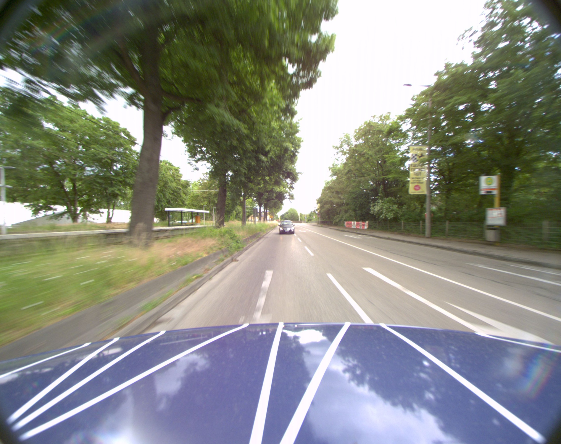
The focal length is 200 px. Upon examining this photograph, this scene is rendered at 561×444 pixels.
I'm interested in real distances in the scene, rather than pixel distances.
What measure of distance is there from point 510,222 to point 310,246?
10.5 metres

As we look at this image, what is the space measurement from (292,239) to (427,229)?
1029cm

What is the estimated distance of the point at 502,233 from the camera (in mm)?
10530

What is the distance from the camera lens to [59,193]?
706 inches

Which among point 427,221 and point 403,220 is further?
point 403,220

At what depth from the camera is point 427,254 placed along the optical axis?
370 inches

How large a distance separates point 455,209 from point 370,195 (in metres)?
20.4

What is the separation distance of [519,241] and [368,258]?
762cm

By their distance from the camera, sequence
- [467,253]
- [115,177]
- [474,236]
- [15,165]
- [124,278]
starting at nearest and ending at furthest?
[124,278]
[467,253]
[474,236]
[15,165]
[115,177]

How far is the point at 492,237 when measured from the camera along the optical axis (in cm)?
979

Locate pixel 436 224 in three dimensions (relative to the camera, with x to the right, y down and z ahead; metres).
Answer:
(12.76, 0.05, 16.21)

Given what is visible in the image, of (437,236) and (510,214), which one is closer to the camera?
(510,214)

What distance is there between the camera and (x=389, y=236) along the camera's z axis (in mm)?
17496

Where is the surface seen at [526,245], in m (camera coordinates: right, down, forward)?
(11.14, 0.96, 8.98)

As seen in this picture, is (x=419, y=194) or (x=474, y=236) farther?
(x=419, y=194)

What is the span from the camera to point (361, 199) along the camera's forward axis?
94.0 ft

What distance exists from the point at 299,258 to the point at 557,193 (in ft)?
42.2

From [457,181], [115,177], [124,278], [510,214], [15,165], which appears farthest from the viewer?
[115,177]

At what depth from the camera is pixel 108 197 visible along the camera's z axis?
20.7 metres

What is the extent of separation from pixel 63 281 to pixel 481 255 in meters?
13.4

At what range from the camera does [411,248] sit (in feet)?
37.9

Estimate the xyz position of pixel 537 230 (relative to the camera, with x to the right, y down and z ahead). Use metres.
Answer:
(12.13, 0.30, 9.32)

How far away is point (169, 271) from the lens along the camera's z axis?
4.71 m
